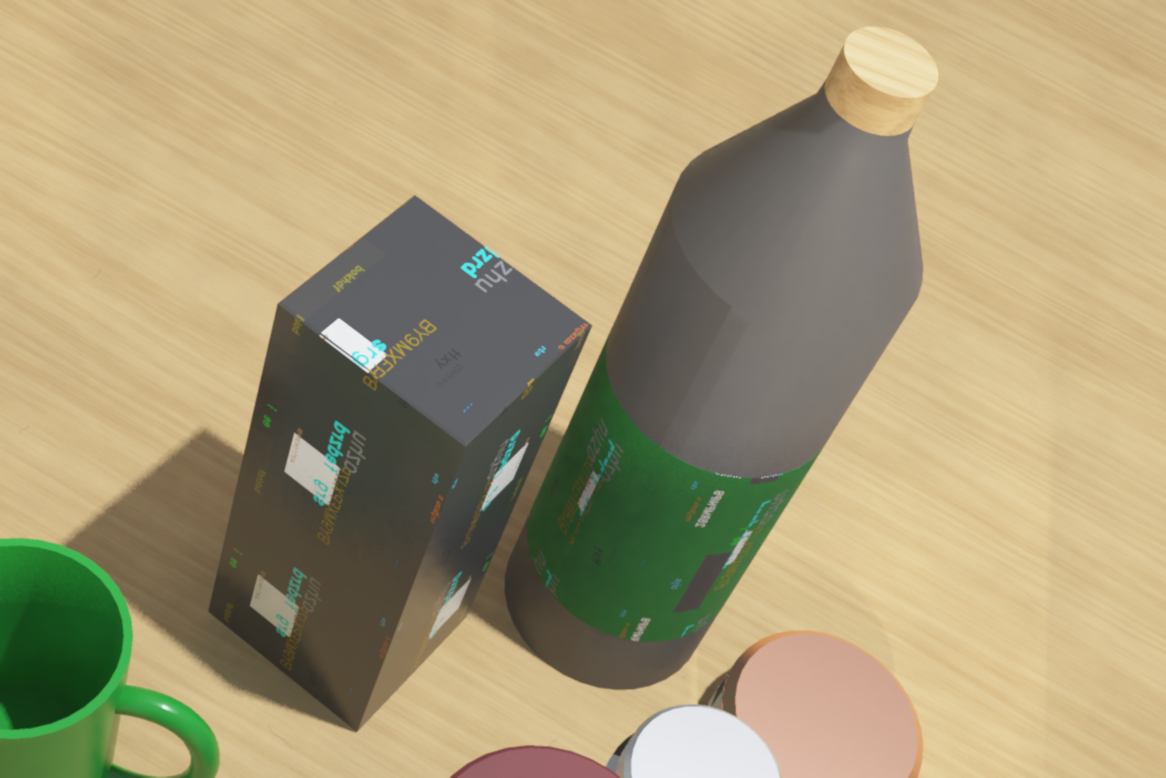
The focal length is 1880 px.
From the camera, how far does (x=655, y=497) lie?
2.197 feet

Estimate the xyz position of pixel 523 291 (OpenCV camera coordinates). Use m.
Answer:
(-0.020, -0.033, 0.626)

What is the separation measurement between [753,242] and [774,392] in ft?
0.18

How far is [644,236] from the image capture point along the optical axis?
3.060ft

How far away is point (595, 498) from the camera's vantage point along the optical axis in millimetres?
692

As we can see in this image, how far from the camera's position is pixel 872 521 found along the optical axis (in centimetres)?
86.1

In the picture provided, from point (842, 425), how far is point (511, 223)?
0.19 m

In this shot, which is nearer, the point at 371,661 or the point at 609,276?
the point at 371,661

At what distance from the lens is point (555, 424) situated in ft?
2.77

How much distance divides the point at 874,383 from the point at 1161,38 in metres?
0.39

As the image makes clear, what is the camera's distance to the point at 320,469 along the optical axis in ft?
2.09

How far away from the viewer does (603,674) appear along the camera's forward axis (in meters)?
0.76

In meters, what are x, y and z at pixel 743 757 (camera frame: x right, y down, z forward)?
(0.054, 0.125, 0.638)

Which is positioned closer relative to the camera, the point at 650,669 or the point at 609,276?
the point at 650,669

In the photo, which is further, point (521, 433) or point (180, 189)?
point (180, 189)

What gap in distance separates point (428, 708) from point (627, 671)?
0.266 ft

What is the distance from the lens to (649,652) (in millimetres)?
749
